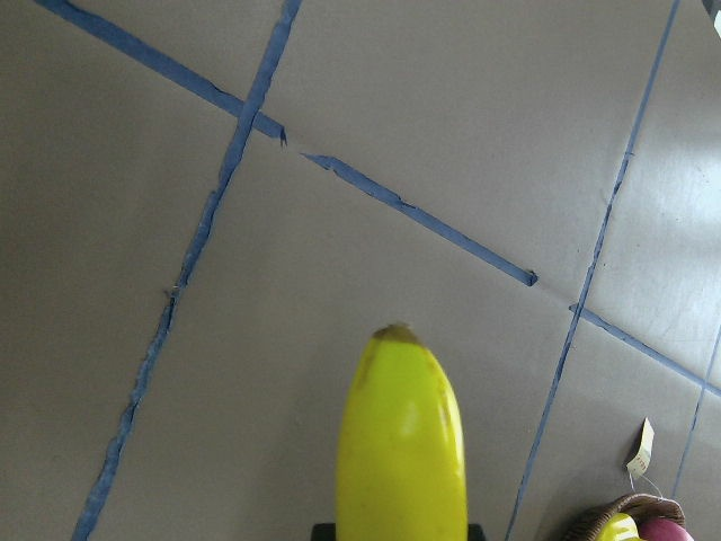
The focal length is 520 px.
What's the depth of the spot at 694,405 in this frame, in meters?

Looks like 0.764 m.

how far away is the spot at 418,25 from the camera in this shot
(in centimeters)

Roughly 36.1 cm from the viewpoint.

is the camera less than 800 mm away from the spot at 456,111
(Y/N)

Y

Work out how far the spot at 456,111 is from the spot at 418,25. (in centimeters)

Around 6.7 cm, point to point.

